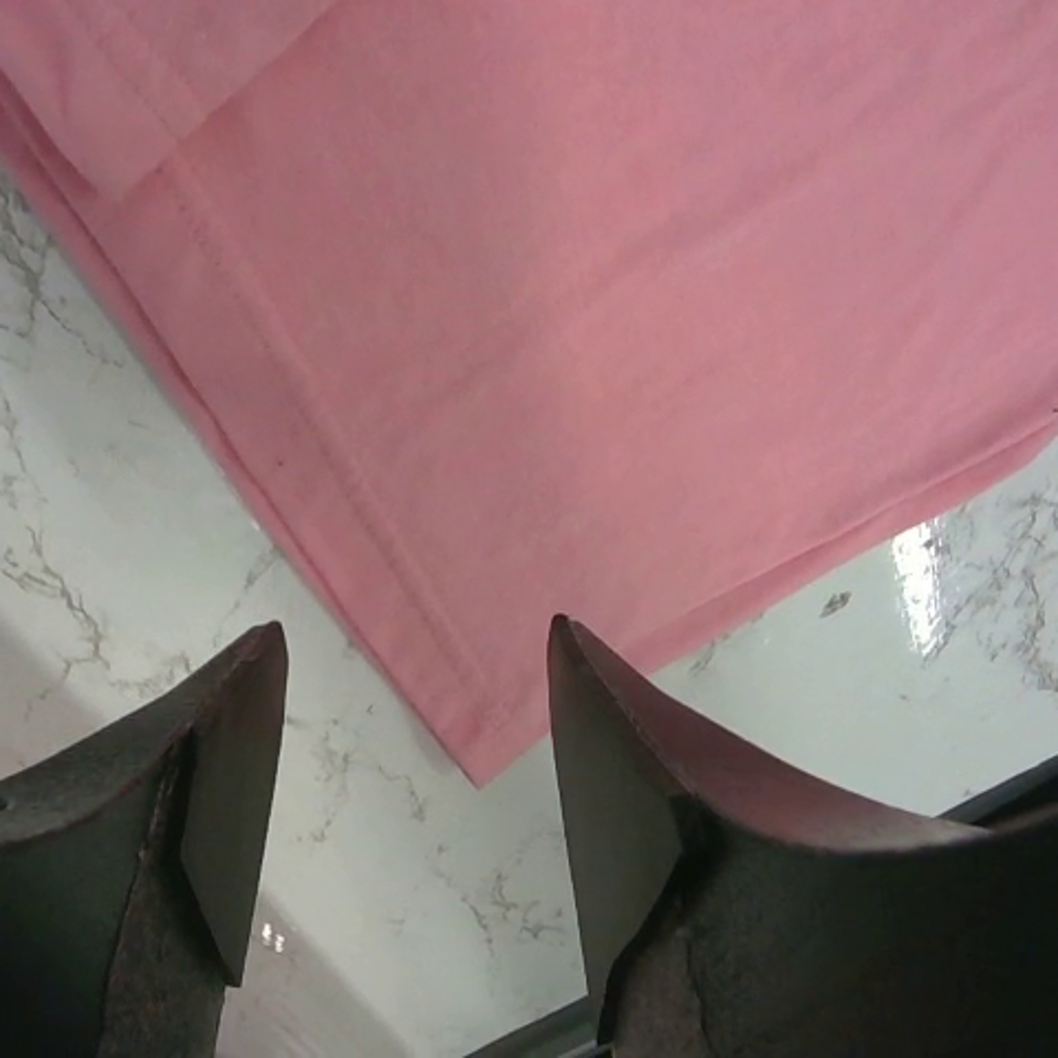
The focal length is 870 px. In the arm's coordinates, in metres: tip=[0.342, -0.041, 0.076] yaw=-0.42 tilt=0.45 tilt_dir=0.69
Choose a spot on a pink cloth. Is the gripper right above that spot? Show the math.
Pink cloth: pixel (602, 309)
Going straight down, the gripper lands at: (356, 486)
Gap right in the picture ≈ 0.059 m
Gap up in the picture ≈ 0.039 m
Picture right, in the arm's axes = (cos(yaw), sin(yaw)) = (cos(-0.42), sin(-0.42)) = (0.913, -0.408)
Picture up, in the arm's axes = (-sin(yaw), cos(yaw)) = (0.408, 0.913)
Move = gap right × picture right + gap up × picture up = 0.059 × (0.913, -0.408) + 0.039 × (0.408, 0.913) = (0.070, 0.012) m
Goal = tip + move = (0.342, -0.041) + (0.070, 0.012) = (0.412, -0.029) m
Length of the move = √(0.070² + 0.012²) = 0.071 m
Lined up (within 0.02 m)? 0.071 ≥ 0.02, so no
